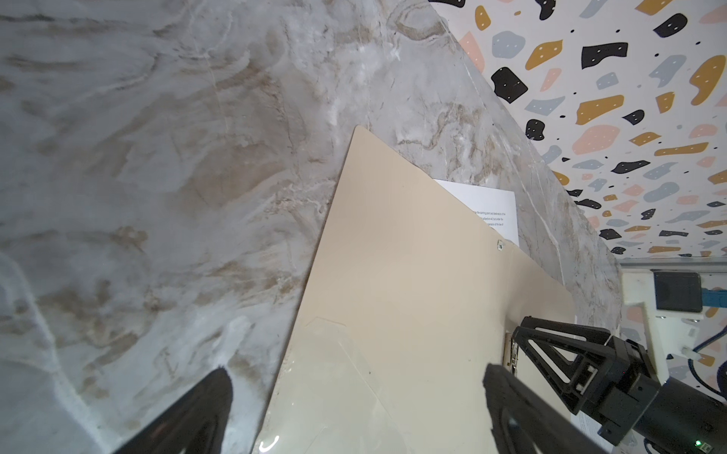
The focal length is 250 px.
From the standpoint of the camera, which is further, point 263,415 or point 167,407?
point 263,415

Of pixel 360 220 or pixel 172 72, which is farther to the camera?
pixel 360 220

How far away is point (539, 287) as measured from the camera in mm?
380

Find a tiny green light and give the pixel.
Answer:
[698,443]

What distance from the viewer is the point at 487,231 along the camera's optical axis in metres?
0.31

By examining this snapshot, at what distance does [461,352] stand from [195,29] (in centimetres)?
32.2

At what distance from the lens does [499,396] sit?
0.271 feet

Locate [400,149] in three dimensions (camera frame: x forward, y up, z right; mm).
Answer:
(237, 77, 40)

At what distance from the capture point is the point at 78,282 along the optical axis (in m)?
0.12

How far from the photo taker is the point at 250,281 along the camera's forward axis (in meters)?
0.16

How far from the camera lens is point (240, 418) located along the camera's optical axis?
5.80 inches

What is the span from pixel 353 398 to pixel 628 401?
0.23 metres

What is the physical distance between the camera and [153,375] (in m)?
0.13

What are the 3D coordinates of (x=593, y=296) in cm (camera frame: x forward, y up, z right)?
(52.0, -11.2, 48.2)

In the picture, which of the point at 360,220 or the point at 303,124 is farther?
the point at 360,220

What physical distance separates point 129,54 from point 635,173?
67.2 cm

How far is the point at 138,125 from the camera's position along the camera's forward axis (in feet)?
0.43

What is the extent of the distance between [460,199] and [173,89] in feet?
0.86
